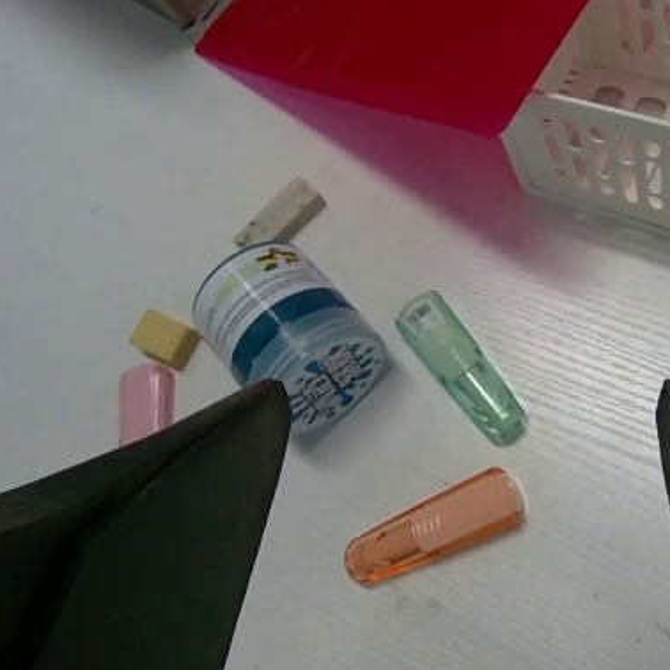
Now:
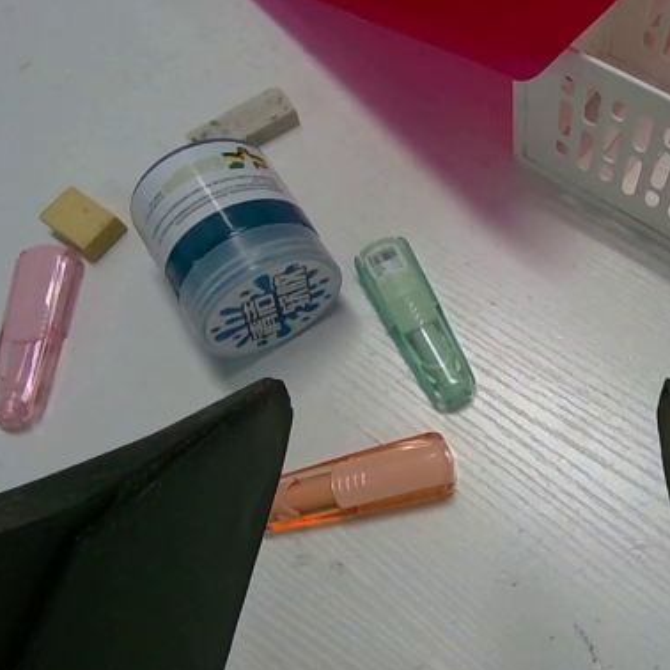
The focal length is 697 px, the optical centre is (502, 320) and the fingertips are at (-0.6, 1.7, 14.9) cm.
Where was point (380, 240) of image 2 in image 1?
[414, 297]
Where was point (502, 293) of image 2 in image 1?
[535, 321]
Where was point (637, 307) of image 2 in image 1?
[665, 308]
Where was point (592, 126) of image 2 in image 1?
[580, 151]
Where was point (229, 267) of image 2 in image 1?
[283, 358]
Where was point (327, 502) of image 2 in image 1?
[412, 548]
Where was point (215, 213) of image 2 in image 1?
[263, 312]
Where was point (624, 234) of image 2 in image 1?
[642, 239]
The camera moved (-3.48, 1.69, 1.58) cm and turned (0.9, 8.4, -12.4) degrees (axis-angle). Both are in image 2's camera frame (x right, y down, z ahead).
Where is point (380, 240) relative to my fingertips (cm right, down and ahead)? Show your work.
In image 1: (414, 297)
Lens distortion: small
Without the rotation = (414, 297) rotated by (-0.9, -8.4, 12.4) degrees = (314, 277)
Parallax in x = 314 − 380 = -66 px
Pixels from centre = 314 − 502 = -188 px
Depth = (focal length × move right − pixels from centre × move ahead) / parallax = (697 × (-3.48) − (-188) × 1.58) / (-66) = (-2425.56 − (-297.04)) / (-66) = -2128.52 / (-66) = 32.3 cm
Right of the camera = (x − centre x) × depth / focal length = (380 − 502) × 32.3 / 697 = -5.7 cm
Down from the camera = (y − centre y) × depth / focal length = (240 − 320) × 32.3 / 697 = -3.7 cm
Offset = (right, down, depth) − fingertips = (-5.7, -3.7, 32.3) − (-0.6, 1.7, 14.9) = (-5.1, -5.4, 17.4) cm
Is that point where the fingertips would close? no
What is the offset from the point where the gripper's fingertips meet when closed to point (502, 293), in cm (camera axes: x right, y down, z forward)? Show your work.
In image 1: (535, 321)
Lens distortion: small
Without the rotation = (535, 321) rotated by (-0.9, -8.4, 12.4) degrees = (431, 328)
Parallax in x = 431 − 502 = -71 px
Pixels from centre = 431 − 502 = -71 px
Depth = (focal length × move right − pixels from centre × move ahead) / parallax = (697 × (-3.48) − (-71) × 1.58) / (-71) = (-2425.56 − (-112.18)) / (-71) = -2313.38 / (-71) = 32.6 cm
Right of the camera = (x − centre x) × depth / focal length = (502 − 502) × 32.6 / 697 = 0.0 cm
Down from the camera = (y − centre y) × depth / focal length = (293 − 320) × 32.6 / 697 = -1.3 cm
Offset = (right, down, depth) − fingertips = (0.0, -1.3, 32.6) − (-0.6, 1.7, 14.9) = (0.6, -3.0, 17.7) cm
Is that point where the fingertips would close? no
